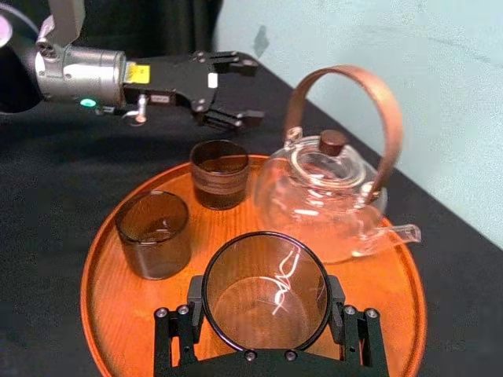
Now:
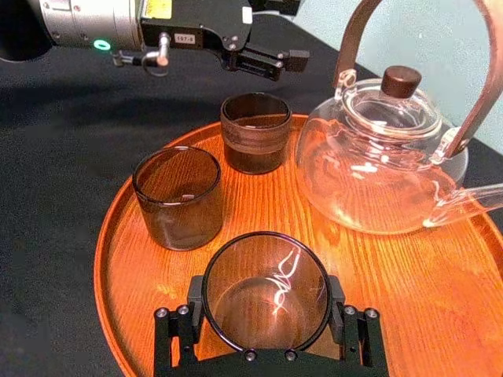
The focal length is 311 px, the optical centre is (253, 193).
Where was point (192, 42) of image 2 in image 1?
[166, 101]
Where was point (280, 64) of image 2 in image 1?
[240, 122]
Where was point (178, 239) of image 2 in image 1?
[153, 269]
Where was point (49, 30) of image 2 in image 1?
[42, 91]
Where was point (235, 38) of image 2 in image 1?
[202, 100]
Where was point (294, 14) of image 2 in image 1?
[253, 76]
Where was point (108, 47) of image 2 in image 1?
[93, 104]
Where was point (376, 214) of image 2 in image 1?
[316, 246]
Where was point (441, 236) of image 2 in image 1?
[367, 264]
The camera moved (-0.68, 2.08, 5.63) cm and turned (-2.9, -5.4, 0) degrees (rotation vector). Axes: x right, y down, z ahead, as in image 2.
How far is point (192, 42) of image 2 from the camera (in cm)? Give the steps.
Match in image 1: (166, 101)
Lens distortion: small
Without the rotation = (166, 101) rotated by (2.9, 5.4, 0) degrees = (196, 86)
Disparity in y = 86 − 42 = 44 px
Pixels from centre = 86 − 193 = -107 px
Depth = (focal length × move down − pixels from centre × move ahead) ÷ disparity = (311 × 2.08 − (-107) × 5.63) ÷ 44 = (646.88 − (-602.41)) ÷ 44 = 1249.29 ÷ 44 = 28.4 cm
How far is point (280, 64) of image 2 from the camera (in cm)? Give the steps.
Match in image 1: (240, 122)
Lens distortion: small
Without the rotation = (240, 122) rotated by (2.9, 5.4, 0) degrees = (269, 105)
Disparity in y = 105 − 64 = 41 px
Pixels from centre = 105 − 193 = -88 px
Depth = (focal length × move down − pixels from centre × move ahead) ÷ disparity = (311 × 2.08 − (-88) × 5.63) ÷ 41 = (646.88 − (-495.44)) ÷ 41 = 1142.32 ÷ 41 = 27.9 cm
